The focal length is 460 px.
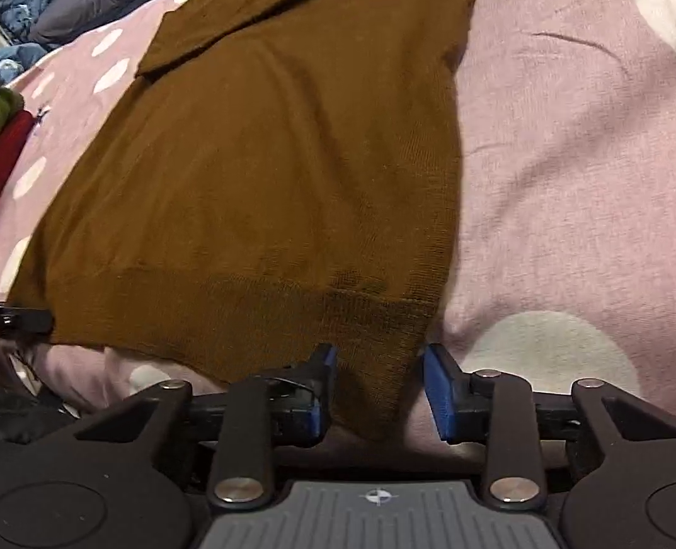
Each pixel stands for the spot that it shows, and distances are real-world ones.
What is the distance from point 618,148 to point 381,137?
0.10 metres

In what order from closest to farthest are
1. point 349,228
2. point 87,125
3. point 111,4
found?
point 349,228
point 87,125
point 111,4

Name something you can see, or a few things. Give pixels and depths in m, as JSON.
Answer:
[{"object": "bedspread", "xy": [630, 142], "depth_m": 0.133}]

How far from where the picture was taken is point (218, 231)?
23.6cm

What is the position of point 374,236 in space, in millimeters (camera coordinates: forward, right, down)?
(180, 14, -15)

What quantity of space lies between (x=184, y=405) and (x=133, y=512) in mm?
33

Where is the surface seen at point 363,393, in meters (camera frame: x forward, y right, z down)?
(0.161, 0.009, 0.042)

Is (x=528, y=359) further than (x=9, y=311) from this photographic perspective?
No

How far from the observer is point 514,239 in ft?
0.49

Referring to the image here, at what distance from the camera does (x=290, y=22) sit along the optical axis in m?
0.34

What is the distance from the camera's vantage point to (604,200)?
13.3 cm

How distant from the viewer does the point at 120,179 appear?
0.34 m

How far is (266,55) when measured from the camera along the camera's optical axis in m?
0.32

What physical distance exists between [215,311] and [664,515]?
0.20m

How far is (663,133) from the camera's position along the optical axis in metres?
0.13

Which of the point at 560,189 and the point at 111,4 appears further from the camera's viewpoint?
the point at 111,4

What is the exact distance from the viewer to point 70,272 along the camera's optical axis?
0.31 metres

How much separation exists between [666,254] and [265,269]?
0.515ft
